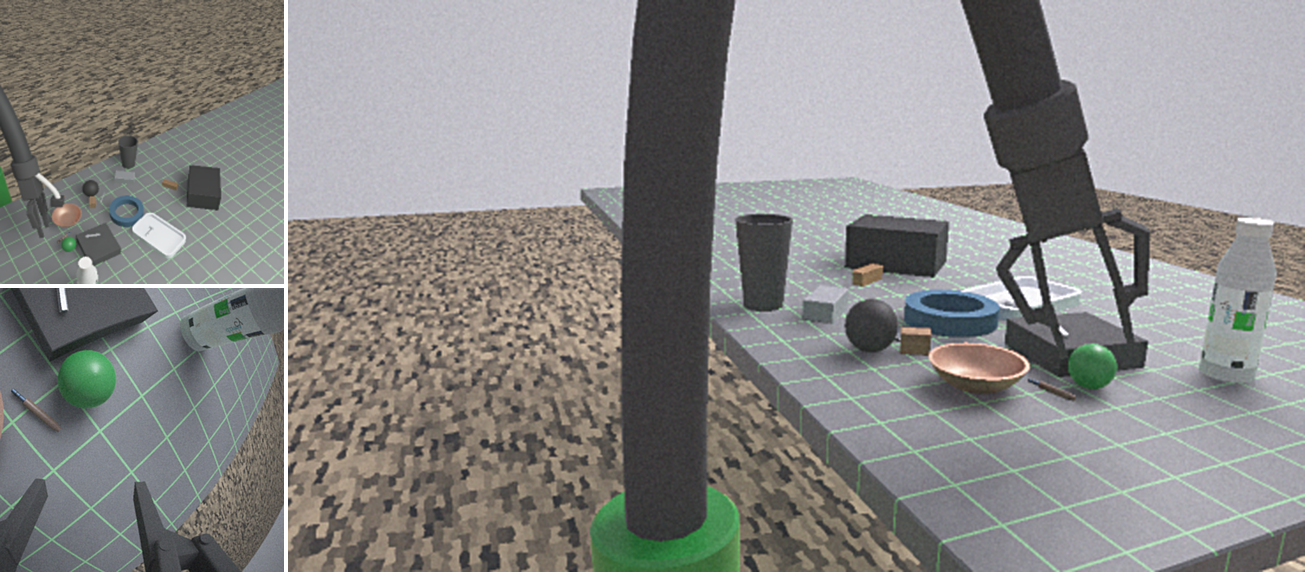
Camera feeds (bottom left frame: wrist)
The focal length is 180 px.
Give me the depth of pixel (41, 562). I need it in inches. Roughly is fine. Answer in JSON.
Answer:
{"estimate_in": 5}
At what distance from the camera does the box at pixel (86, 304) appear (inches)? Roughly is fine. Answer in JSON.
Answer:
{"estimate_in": 4}
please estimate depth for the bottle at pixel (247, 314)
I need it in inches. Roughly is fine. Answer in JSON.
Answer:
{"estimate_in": 5}
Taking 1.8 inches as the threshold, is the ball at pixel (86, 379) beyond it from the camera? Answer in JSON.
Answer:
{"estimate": true}
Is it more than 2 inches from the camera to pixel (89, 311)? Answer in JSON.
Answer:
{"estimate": true}
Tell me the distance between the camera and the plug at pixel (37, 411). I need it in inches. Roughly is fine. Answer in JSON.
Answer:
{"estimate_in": 5}
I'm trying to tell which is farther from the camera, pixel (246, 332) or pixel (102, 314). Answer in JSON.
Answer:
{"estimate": "pixel (246, 332)"}
